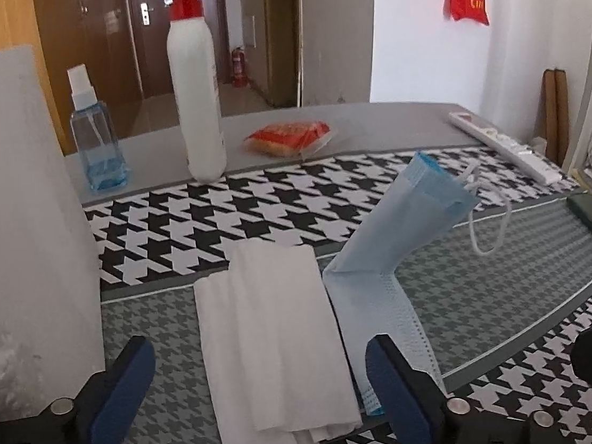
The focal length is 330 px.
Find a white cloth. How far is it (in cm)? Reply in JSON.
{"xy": [281, 391], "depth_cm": 13.3}
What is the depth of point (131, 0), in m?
2.480
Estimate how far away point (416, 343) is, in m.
0.150
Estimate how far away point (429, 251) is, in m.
0.210
